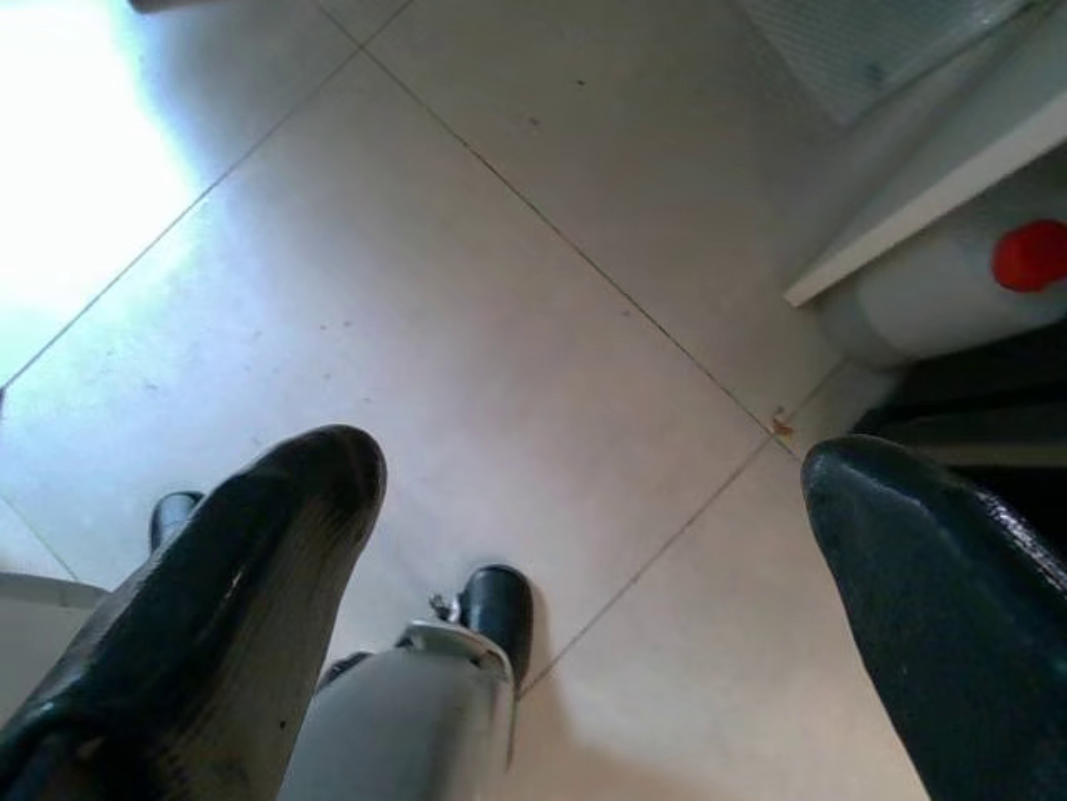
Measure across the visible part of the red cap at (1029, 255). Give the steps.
True size ≈ 4.4 cm
Opposite edges: (1029, 224), (1029, 291)
Size in pixels = 291 - 224 = 67 px
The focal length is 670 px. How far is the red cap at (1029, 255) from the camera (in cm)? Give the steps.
Depth = focal length * true size / size in pixels = 670 * 4.4 / 67 = 44.0 cm
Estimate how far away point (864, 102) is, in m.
0.67
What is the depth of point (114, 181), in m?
0.68
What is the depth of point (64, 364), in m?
0.66
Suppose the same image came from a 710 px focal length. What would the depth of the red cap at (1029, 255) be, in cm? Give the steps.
Depth = focal length * true size / size in pixels = 710 * 4.4 / 67 = 46.6 cm
